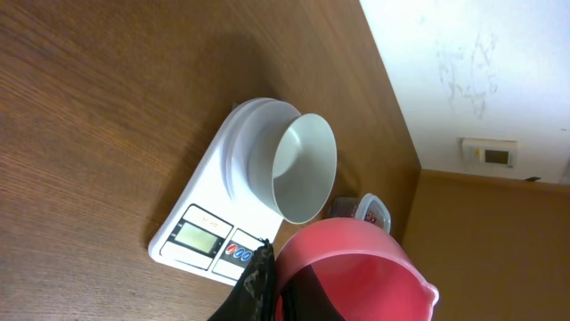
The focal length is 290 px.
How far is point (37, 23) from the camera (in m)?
0.193
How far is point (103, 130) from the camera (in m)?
0.232
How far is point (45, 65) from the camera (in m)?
0.199
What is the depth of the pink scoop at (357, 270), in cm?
8.8
